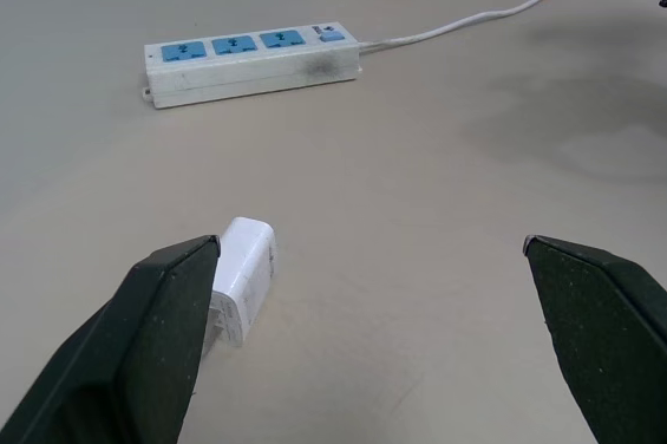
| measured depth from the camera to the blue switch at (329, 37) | 39 centimetres. |
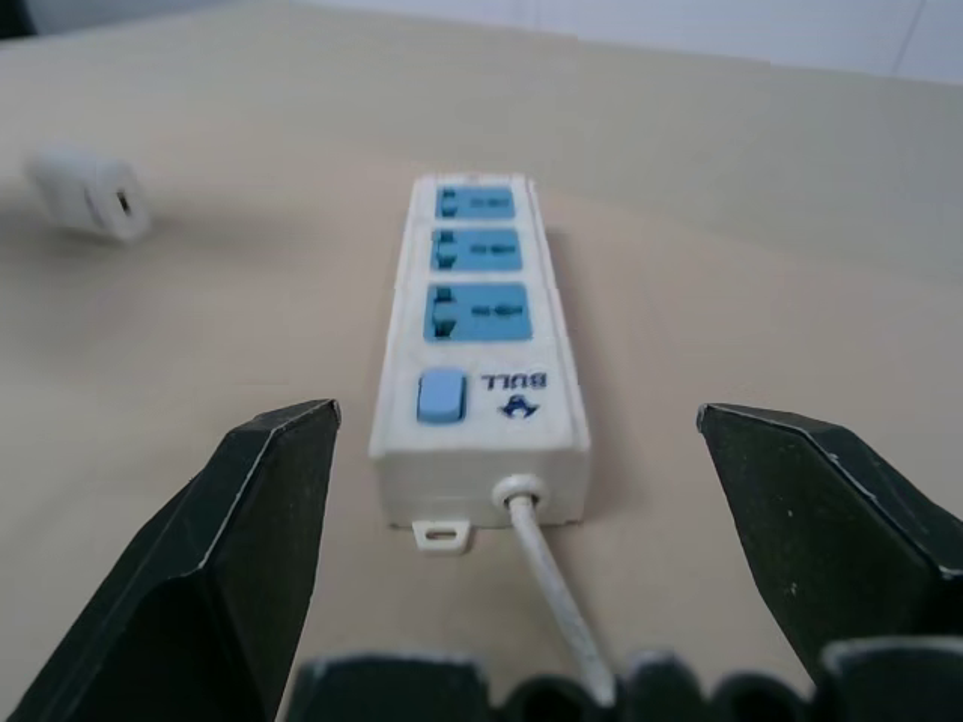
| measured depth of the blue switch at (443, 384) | 17 centimetres. |
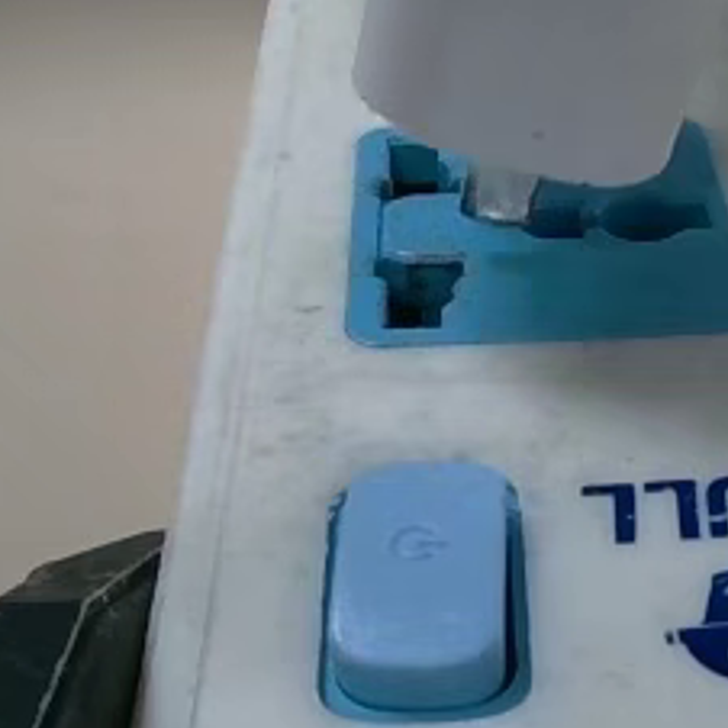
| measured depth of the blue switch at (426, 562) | 7 centimetres. |
